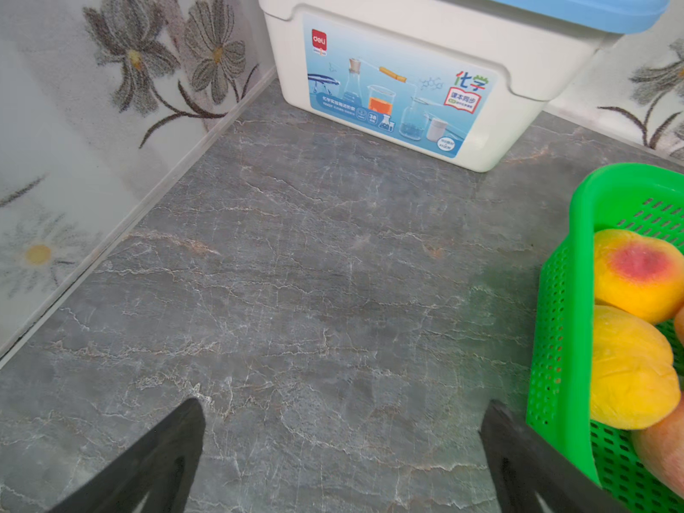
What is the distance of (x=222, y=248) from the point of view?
278mm

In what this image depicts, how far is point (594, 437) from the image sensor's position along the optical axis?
0.747ft

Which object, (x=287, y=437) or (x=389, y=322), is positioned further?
(x=389, y=322)

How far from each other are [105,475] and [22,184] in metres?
0.292

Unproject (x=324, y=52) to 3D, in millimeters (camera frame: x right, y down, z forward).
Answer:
(-17, -186, 277)

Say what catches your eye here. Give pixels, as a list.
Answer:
- basket wall (552, 355)
- blue lid (597, 10)

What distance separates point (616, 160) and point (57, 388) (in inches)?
24.48

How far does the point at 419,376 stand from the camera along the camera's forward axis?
0.243 metres

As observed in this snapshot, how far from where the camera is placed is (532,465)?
71mm

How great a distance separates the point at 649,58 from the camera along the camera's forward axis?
1.145 ft

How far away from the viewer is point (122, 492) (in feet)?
0.212

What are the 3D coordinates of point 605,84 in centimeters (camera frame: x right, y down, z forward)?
(34.8, -21.4, 38.2)

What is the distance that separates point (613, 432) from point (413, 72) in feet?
1.064

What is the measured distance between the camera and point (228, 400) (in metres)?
0.227

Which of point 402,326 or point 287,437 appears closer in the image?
point 287,437

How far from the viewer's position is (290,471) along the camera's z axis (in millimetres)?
212

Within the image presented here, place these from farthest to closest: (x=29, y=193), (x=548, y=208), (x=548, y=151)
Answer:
(x=548, y=151), (x=548, y=208), (x=29, y=193)

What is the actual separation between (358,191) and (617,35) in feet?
0.708
